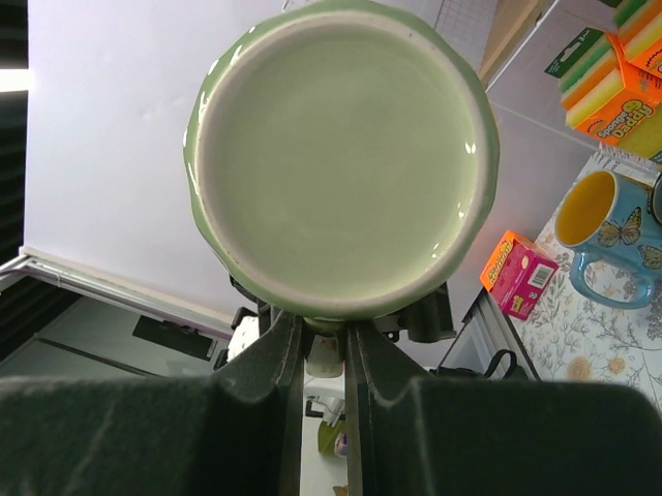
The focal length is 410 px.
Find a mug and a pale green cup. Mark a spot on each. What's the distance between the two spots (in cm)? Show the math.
Mug: pixel (605, 221), depth ≈ 37.5 cm
Pale green cup: pixel (341, 142), depth ≈ 9.5 cm
Difference in the image plane ≈ 25.3 cm
Depth difference = 37.5 - 9.5 = 28.0 cm
Distance = √(difference in the image plane² + depth difference²) = √(25.3² + 28.0²) = 37.7 cm
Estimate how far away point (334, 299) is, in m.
0.10
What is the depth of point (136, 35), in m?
0.67
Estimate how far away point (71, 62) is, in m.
0.70
